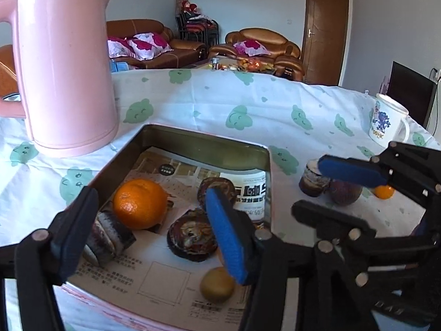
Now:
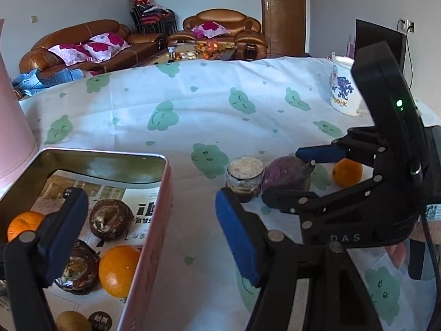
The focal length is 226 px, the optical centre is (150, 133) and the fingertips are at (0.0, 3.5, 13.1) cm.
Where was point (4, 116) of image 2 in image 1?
[98, 84]
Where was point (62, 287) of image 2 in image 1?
[177, 250]
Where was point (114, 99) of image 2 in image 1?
[196, 94]
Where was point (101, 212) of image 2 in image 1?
[213, 187]
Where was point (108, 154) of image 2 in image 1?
[213, 137]
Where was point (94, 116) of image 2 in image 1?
[176, 106]
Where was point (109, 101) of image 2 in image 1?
[191, 95]
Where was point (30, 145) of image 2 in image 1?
[114, 120]
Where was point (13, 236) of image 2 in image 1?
[130, 200]
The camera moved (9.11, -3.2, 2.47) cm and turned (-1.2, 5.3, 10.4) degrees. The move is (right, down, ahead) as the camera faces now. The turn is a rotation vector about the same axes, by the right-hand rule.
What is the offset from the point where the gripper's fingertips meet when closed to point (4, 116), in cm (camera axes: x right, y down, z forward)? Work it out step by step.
Match in image 1: (98, 84)
Lens distortion: too large to triangulate
Depth by eye ≈ 25.1 cm
Right of the camera ≈ -19.3 cm
Down from the camera ≈ -2.2 cm
Offset = (right, down, depth) - fingertips = (-19.3, -2.2, 25.1) - (0.0, 3.5, 13.1) = (-19.3, -5.7, 12.0) cm
If I closed now, would that point be between the fingertips? no
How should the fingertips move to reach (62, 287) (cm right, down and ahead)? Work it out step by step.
Match in image 1: (177, 250)
Lens distortion: too large to triangulate
Depth by eye ≈ 12.9 cm
Right of the camera ≈ -6.6 cm
Down from the camera ≈ 11.4 cm
Offset = (right, down, depth) - fingertips = (-6.6, 11.4, 12.9) - (0.0, 3.5, 13.1) = (-6.6, 7.9, -0.2) cm
If I closed now, would that point be between the fingertips? no
